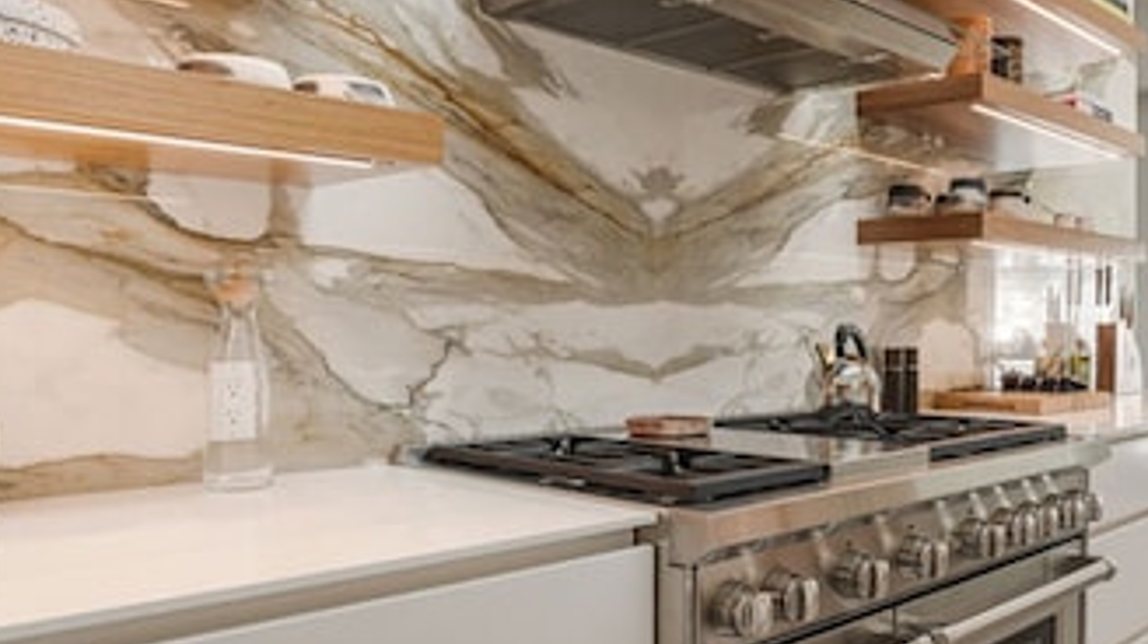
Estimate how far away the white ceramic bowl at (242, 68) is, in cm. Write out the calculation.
Edges: (179, 58), (293, 79)
Real size ≈ 14.1 cm
Size in the image = √((293 − 179)² + (79 − 58)²) = 116 px
Focal length ≈ 1050 px
Depth = focal length × real size ÷ size in the image = 1050 × 14.1 ÷ 116 = 127.6 cm
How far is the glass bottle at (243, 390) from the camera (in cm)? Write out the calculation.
Edges: (239, 266), (238, 489)
Real size ≈ 32.2 cm
Size in the image = √((239 − 238)² + (489 − 266)²) = 223 px
Depth = focal length × real size ÷ size in the image = 1050 × 32.2 ÷ 223 = 151.6 cm
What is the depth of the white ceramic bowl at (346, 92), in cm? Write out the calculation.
Edges: (294, 82), (397, 99)
Real size ≈ 13.9 cm
Size in the image = √((397 − 294)² + (99 − 82)²) = 104 px
Depth = focal length × real size ÷ size in the image = 1050 × 13.9 ÷ 104 = 140.3 cm
